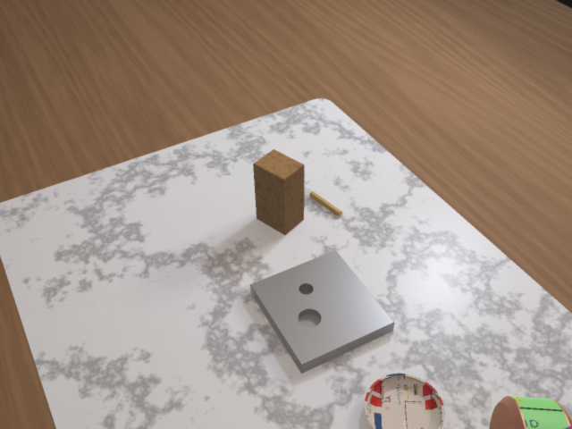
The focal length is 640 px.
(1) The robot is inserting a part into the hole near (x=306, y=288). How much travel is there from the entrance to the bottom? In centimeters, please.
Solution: 1
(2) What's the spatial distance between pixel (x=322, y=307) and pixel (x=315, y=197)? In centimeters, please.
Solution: 15
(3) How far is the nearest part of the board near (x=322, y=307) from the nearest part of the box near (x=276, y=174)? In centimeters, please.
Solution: 5
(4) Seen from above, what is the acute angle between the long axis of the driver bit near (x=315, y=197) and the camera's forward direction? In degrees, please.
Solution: 41
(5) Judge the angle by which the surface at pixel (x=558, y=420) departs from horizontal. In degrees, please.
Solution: 14
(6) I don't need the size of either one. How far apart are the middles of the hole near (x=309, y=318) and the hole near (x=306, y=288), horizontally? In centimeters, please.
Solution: 3
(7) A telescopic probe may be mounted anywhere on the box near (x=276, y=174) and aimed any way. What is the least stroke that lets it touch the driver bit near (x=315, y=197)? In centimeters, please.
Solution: 3
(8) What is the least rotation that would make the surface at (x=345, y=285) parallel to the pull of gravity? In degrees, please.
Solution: 90
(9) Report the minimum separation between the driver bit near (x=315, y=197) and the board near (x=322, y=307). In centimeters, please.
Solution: 5
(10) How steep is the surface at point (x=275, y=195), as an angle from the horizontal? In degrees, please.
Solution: 90
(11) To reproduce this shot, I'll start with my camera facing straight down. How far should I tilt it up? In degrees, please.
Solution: 47
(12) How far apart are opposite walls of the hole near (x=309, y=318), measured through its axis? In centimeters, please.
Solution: 2
